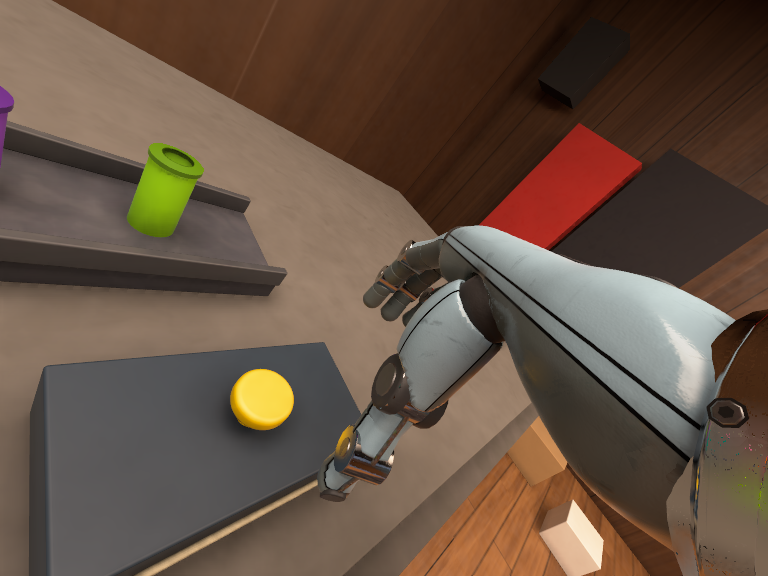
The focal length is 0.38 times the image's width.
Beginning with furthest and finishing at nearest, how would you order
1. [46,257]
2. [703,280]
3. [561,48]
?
[561,48] > [703,280] > [46,257]

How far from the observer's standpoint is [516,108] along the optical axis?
9.542 feet

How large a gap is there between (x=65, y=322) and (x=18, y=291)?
0.037 meters

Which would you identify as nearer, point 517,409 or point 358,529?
point 358,529

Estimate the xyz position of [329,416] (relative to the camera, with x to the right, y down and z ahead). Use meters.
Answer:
(-0.046, 0.108, 0.265)

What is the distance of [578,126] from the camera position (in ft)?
7.860

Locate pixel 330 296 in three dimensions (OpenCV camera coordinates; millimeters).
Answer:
(-83, 13, 486)

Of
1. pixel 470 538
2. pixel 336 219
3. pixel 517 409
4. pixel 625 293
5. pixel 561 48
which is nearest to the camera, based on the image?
pixel 625 293

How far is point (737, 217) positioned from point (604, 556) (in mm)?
2200

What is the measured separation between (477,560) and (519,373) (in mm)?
1728

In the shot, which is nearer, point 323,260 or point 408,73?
point 323,260

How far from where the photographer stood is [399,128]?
2.578 metres

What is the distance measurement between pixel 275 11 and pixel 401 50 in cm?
84.7

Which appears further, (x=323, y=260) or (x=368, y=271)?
(x=368, y=271)

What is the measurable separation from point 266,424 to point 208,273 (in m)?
0.180

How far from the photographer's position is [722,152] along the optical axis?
6.794 feet

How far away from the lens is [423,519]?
374 mm

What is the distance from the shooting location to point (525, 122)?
2850mm

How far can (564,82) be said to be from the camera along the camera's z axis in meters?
2.477

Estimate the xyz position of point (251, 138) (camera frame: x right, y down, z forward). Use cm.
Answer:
(-31.1, -35.0, 73.9)

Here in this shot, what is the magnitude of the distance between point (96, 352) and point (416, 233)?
0.975m

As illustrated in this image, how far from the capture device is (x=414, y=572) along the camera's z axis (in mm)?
1126

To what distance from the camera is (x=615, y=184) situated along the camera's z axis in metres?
2.229
